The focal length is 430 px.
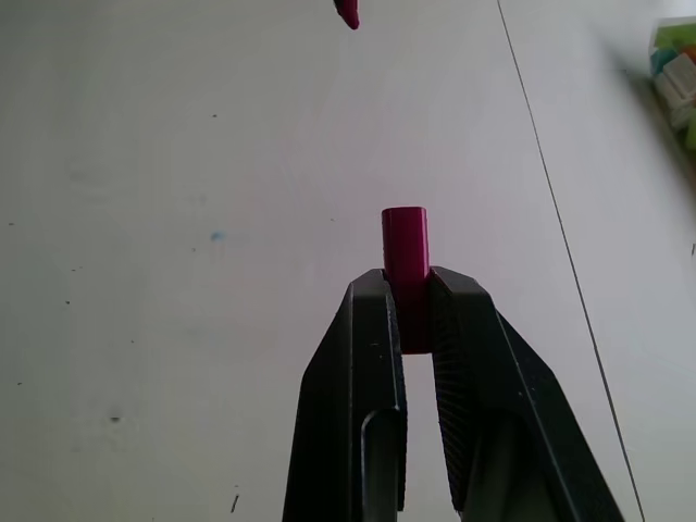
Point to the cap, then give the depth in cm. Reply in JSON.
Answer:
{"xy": [405, 256], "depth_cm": 9.3}

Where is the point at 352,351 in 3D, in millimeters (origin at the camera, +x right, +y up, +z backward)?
(2, -15, -67)

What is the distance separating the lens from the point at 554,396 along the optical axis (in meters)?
0.064

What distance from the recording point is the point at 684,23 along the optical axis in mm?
312

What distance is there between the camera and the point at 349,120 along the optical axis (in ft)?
0.728

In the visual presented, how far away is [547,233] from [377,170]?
0.120 m

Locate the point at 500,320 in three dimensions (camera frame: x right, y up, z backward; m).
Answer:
(0.027, -0.011, -0.073)

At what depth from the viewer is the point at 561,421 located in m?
0.061

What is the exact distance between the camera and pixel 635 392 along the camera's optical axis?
245 mm

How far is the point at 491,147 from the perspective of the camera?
265 millimetres

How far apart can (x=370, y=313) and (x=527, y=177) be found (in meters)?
0.236

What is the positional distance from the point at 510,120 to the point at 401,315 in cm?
24.1

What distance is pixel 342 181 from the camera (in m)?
0.207

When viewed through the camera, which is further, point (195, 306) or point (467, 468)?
point (195, 306)

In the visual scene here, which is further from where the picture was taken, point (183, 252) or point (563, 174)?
point (563, 174)

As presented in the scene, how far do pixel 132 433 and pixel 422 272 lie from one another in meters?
0.111

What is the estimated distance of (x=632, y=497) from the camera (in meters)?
0.217

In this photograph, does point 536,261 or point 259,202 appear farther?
point 536,261
